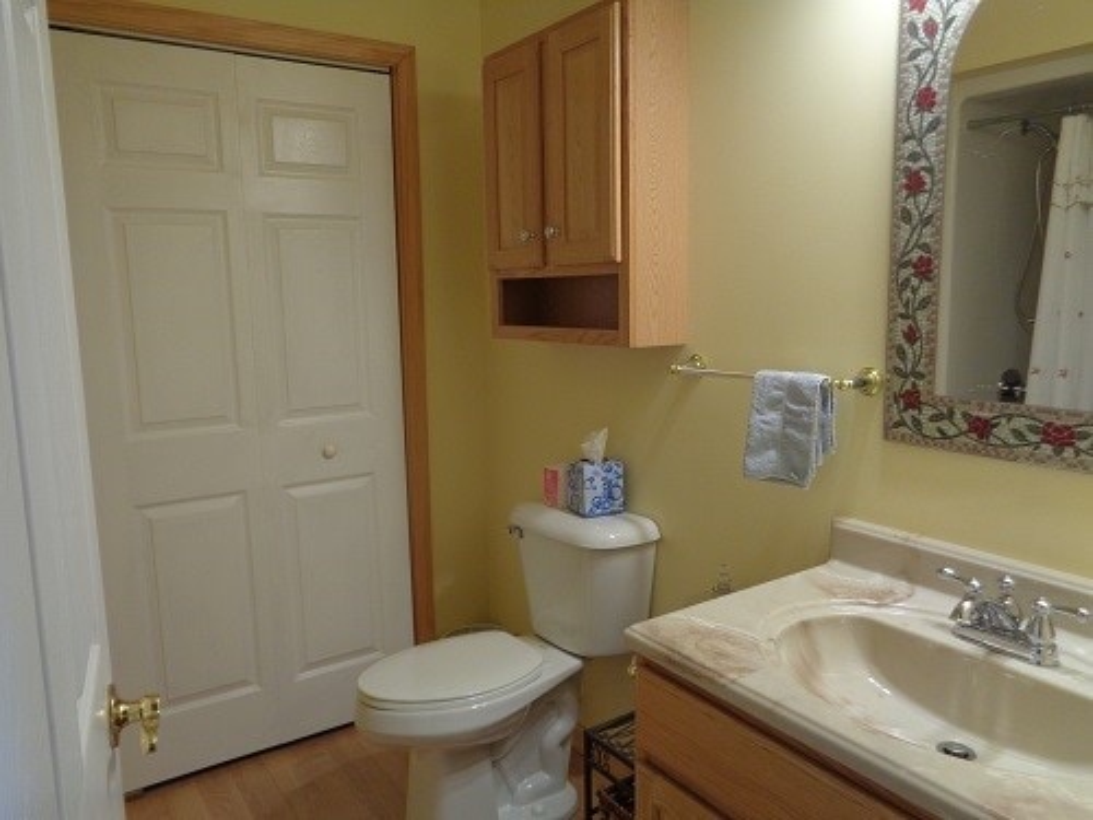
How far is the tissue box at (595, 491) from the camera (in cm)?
194.4
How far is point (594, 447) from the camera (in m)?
1.957
